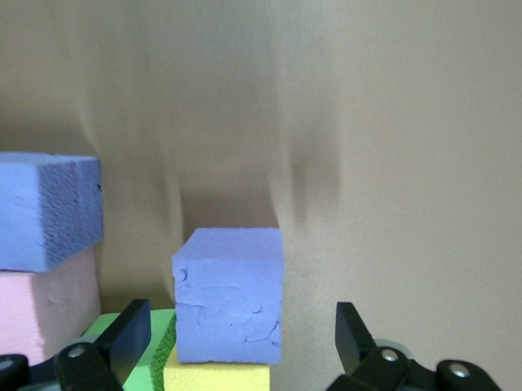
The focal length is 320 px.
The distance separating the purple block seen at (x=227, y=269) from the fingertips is 29mm.
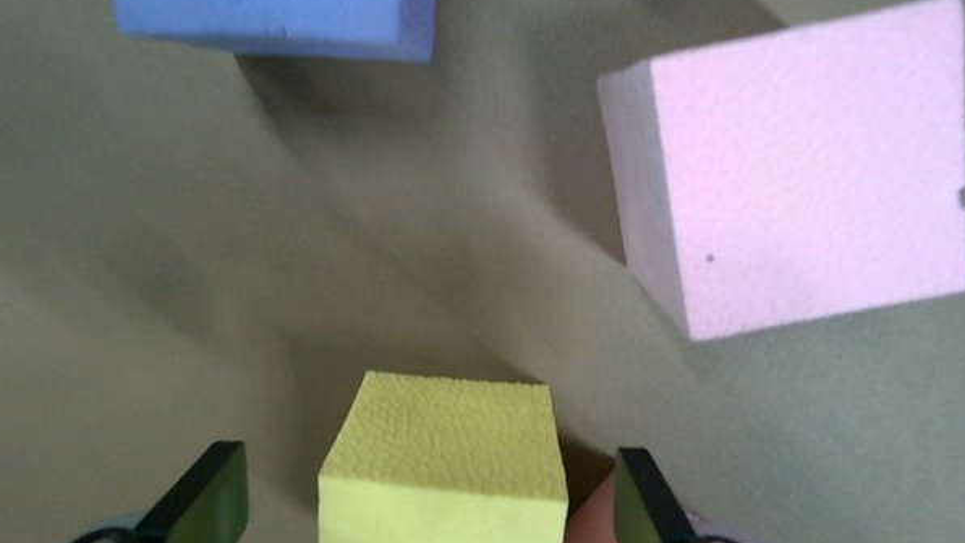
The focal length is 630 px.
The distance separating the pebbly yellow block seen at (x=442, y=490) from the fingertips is 17mm.
